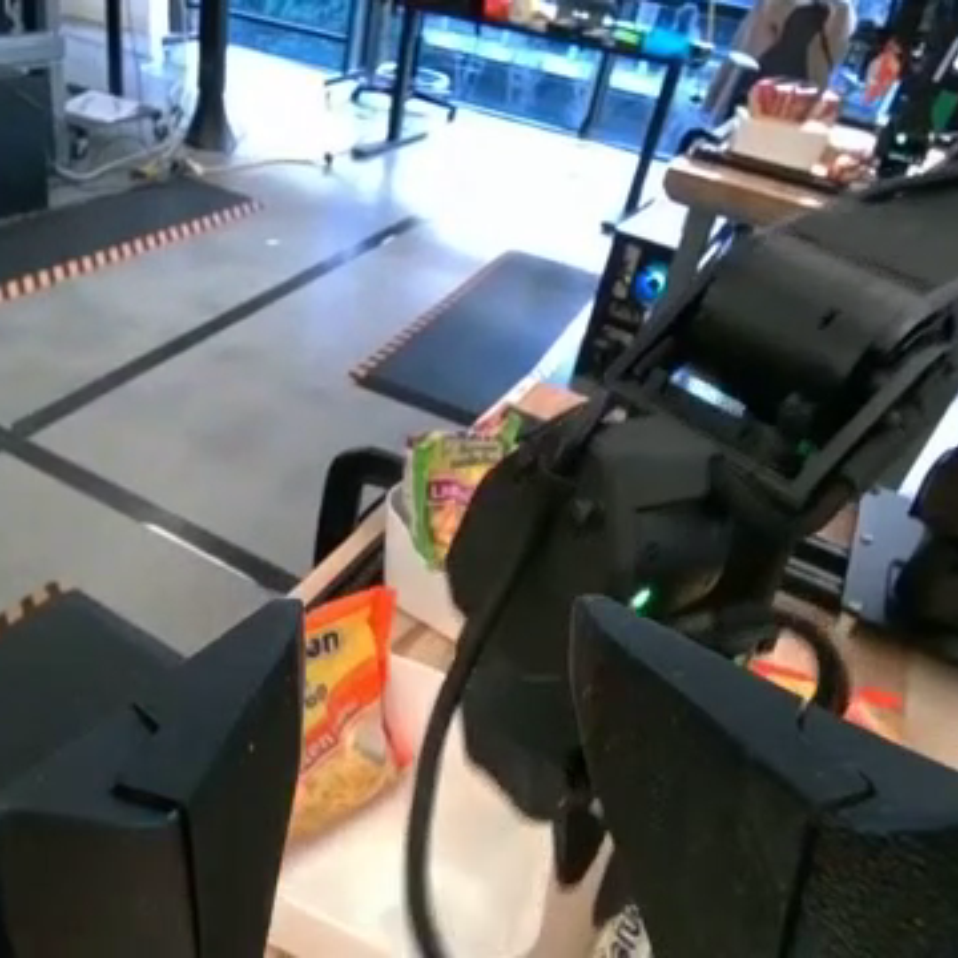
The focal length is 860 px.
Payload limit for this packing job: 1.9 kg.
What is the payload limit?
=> 1.9 kg
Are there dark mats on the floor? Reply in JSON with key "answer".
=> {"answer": "yes"}
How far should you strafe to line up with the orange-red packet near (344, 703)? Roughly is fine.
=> 2 cm to the left
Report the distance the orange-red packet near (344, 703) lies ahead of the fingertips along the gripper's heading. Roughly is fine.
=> roughly 29 cm
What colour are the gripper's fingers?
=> The gripper's fingers are black.
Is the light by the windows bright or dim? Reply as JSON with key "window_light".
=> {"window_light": "bright"}
